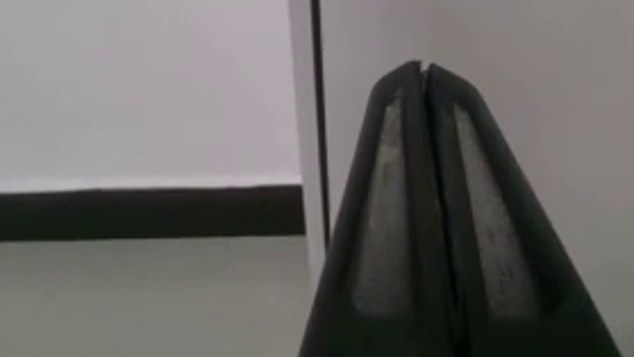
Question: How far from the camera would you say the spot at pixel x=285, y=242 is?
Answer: 784 mm.

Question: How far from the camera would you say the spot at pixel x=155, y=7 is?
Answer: 612 mm.

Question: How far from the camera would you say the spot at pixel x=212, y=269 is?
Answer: 761 mm.

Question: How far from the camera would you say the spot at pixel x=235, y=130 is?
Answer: 703 mm.

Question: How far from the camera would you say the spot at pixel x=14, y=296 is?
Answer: 756 mm.

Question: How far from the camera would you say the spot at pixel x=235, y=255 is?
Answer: 771 mm.

